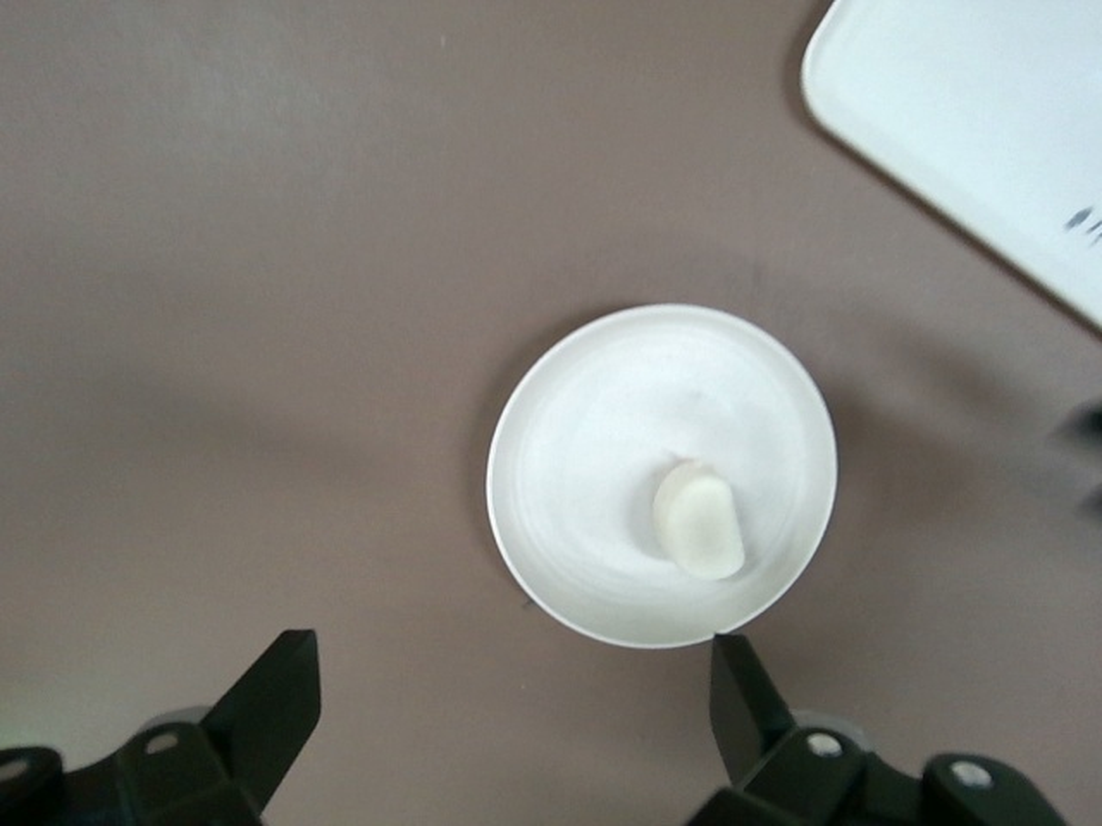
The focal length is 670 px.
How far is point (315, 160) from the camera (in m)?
0.348
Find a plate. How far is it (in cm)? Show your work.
Pixel: (584, 448)
Edge pixels: (486, 476), (835, 476)
Size in pixels = 835 − 486 = 349 px
Actual size ≈ 20.4 cm
Distance from the camera = focal length × actual size ÷ size in pixels = 670 × 20.4 ÷ 349 = 39.2 cm
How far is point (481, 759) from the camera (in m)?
0.418
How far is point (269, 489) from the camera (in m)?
0.377
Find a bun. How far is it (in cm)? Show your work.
Pixel: (701, 523)
Edge pixels: (682, 463), (708, 579)
Size in pixels = √((708 − 682)² + (579 − 463)²) = 119 px
Actual size ≈ 6.7 cm
Distance from the camera = focal length × actual size ÷ size in pixels = 670 × 6.7 ÷ 119 = 37.7 cm
